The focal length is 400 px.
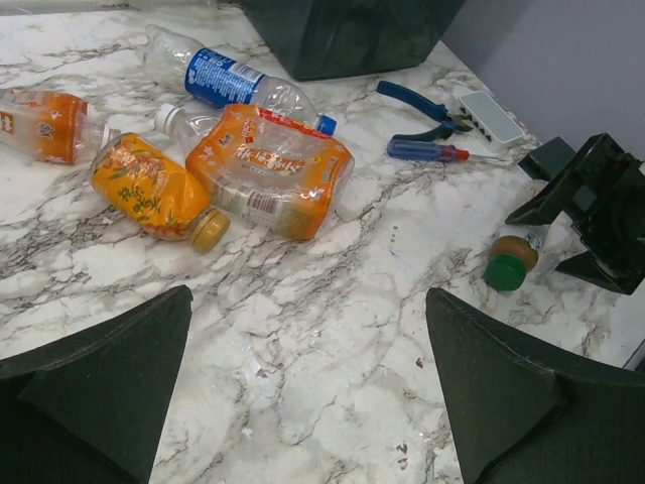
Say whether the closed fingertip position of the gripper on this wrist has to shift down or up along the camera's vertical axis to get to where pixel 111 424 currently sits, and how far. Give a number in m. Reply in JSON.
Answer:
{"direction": "down", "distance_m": 0.024}

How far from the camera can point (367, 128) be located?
53.3 cm

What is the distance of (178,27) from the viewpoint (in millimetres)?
523

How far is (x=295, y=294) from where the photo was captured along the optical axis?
377 mm

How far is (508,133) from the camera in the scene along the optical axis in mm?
596

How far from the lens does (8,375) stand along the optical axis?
6.8 cm

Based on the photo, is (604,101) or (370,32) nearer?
(370,32)

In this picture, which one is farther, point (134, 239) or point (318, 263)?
point (318, 263)

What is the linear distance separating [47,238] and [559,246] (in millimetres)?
588

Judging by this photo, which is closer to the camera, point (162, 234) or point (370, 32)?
point (162, 234)

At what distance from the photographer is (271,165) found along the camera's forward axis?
38.9 cm

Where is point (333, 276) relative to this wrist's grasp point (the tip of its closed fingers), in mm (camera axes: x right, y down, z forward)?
(14, 11, 250)

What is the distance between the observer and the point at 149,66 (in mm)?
445

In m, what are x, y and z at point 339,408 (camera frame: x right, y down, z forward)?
(0.011, 0.138, 0.335)

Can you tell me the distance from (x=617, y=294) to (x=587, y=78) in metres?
0.334

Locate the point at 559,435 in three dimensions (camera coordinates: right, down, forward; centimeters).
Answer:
(3.9, 3.1, 6.5)

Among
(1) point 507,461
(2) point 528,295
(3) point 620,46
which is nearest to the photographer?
(1) point 507,461

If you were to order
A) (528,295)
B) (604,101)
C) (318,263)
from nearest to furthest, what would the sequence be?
(318,263)
(528,295)
(604,101)

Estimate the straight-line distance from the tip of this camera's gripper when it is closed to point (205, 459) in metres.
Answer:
0.211

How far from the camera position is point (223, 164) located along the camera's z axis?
0.375 m

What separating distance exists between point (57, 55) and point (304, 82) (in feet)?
0.957

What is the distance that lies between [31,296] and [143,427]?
266 mm

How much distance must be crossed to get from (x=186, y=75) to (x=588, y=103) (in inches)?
23.30

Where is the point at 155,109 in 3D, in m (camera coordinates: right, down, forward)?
(-0.191, -0.154, 0.440)

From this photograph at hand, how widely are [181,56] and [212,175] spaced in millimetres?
169

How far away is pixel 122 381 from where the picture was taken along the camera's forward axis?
99 millimetres

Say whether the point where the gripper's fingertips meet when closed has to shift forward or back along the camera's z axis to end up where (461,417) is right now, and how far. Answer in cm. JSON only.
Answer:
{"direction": "back", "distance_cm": 3.7}
